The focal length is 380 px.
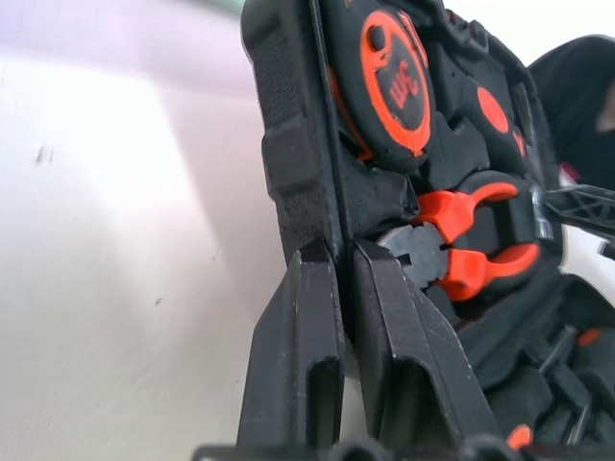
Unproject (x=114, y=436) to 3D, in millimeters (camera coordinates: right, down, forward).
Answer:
(-46, 50, 91)

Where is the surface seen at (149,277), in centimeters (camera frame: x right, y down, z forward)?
(-5.0, 1.4, 12.0)

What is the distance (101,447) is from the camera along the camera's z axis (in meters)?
0.089

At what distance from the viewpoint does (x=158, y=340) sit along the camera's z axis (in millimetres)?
110

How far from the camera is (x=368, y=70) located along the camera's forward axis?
0.361 ft

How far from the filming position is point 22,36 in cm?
15.1

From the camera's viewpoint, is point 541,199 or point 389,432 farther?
point 541,199

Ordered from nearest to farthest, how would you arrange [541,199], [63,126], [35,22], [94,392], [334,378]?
[334,378] < [94,392] < [63,126] < [35,22] < [541,199]

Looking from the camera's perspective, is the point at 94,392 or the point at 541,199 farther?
the point at 541,199

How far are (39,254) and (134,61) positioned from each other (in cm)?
11.6

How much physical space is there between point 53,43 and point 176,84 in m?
0.051

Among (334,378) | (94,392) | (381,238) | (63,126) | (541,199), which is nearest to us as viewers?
(334,378)

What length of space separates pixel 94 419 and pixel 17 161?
83 mm

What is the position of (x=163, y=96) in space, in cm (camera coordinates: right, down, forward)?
(-6.6, -6.4, 17.6)

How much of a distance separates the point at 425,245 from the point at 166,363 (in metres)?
0.088

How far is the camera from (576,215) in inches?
7.93

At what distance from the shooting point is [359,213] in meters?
0.110

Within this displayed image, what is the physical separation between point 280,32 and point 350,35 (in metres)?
0.020

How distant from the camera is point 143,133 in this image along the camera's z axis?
15.6 cm

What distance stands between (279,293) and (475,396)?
0.125 ft

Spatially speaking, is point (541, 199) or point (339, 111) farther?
point (541, 199)

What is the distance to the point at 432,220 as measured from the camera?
0.435ft

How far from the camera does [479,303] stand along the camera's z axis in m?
0.150
